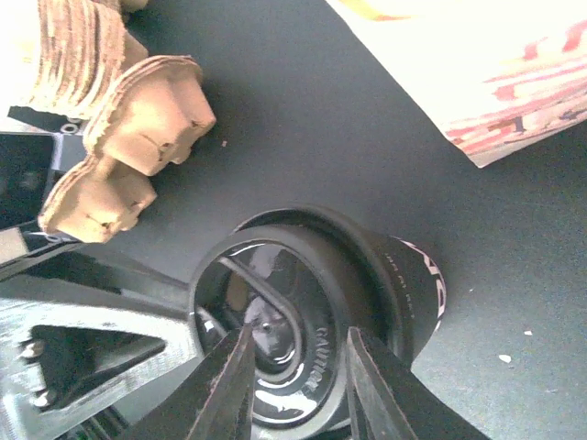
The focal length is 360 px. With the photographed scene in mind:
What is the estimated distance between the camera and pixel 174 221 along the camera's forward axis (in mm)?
353

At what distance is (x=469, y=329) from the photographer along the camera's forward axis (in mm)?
190

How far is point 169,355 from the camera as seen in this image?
0.147 meters

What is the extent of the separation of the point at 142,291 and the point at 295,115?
166 millimetres

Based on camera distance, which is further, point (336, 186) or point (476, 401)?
point (336, 186)

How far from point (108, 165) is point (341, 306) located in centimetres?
27.2

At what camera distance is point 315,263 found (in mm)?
109

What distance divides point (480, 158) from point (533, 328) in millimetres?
88

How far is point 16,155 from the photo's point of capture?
144mm

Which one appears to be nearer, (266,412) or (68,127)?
(266,412)

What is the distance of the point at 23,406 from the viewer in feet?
0.446

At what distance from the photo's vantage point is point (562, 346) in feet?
0.544

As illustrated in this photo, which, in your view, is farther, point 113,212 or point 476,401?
point 113,212

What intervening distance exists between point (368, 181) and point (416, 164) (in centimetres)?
3.2

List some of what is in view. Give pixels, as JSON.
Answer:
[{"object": "cup", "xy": [408, 280]}]

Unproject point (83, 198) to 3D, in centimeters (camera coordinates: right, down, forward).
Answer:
(-18.2, -2.0, 31.4)

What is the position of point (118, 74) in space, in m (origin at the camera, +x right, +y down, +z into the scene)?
(-0.165, -0.141, 0.343)

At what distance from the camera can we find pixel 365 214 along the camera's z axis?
23.0 centimetres
